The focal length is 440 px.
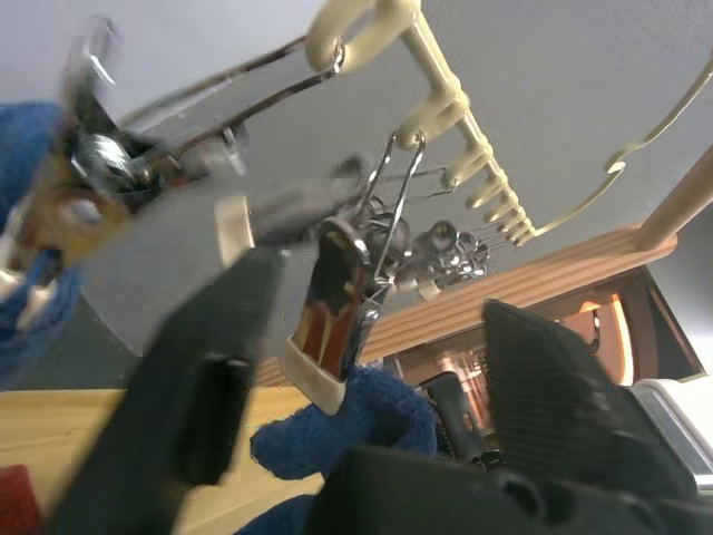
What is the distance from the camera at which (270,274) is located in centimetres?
9.0

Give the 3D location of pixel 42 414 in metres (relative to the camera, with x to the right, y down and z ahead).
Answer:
(-0.196, 0.092, 0.271)

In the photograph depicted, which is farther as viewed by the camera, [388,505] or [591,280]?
[591,280]

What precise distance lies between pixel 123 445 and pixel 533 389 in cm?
6.7

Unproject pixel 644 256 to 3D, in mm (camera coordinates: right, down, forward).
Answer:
(405, -14, 604)

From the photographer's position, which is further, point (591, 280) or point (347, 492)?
point (591, 280)

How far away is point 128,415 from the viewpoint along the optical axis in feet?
0.181

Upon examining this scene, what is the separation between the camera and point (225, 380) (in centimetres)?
6.5

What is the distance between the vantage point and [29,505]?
0.753ft

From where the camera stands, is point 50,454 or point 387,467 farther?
point 50,454

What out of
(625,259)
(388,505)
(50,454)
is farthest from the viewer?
(625,259)

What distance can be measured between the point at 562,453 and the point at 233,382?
5.2 cm

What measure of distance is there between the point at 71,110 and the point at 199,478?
10.4 cm

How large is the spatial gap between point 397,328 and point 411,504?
2.141ft

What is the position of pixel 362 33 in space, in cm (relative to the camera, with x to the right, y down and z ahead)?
(0.2, -7.3, 13.7)

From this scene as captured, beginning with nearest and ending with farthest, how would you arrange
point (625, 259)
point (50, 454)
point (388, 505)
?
point (388, 505) → point (50, 454) → point (625, 259)

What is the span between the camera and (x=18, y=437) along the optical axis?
25.4cm

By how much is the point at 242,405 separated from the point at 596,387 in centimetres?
5.5

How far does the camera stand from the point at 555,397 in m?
0.074

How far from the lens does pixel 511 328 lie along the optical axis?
0.312ft

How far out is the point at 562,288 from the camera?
2.029 ft

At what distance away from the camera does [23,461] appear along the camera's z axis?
24.9cm
